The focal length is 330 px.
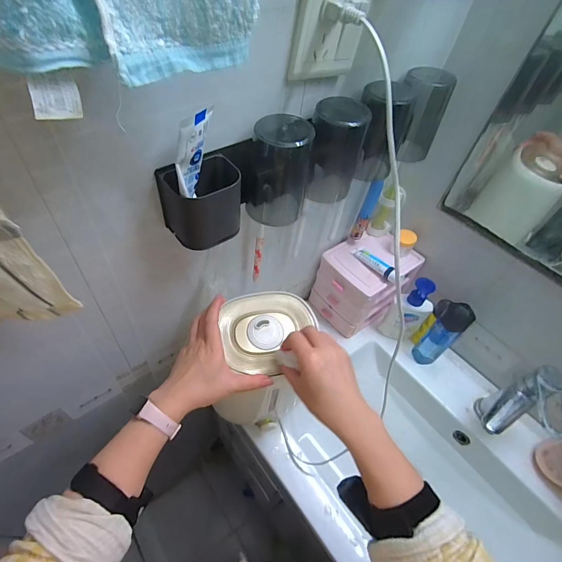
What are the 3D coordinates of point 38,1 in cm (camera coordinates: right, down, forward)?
(-10.6, -12.2, 13.9)

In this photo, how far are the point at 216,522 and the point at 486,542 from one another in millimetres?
1022

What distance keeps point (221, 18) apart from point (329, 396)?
1.092 feet

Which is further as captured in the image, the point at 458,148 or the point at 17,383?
the point at 458,148

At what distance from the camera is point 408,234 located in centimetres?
69.2

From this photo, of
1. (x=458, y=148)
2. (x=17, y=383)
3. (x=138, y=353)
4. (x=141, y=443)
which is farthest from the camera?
(x=458, y=148)

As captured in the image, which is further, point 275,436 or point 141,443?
point 275,436

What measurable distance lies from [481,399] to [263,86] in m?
0.683

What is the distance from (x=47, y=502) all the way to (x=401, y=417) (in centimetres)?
66.3

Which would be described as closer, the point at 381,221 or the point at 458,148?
the point at 458,148

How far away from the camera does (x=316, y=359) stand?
37.0 cm

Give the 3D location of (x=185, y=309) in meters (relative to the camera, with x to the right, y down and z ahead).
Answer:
(-0.156, 0.047, 0.522)

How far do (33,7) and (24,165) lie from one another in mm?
153

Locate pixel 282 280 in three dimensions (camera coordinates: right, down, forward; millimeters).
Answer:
(-2, 2, 681)

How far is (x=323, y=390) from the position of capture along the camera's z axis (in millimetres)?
361

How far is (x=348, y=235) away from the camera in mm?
716

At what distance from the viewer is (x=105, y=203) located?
317 mm

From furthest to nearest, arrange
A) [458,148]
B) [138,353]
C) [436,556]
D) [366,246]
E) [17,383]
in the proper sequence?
[366,246] > [458,148] > [138,353] > [17,383] > [436,556]

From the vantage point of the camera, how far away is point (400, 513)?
12.58 inches

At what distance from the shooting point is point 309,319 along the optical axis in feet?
1.578

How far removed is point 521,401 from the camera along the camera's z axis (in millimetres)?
578

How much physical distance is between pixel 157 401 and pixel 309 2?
434 millimetres

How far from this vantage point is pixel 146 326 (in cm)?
48.4
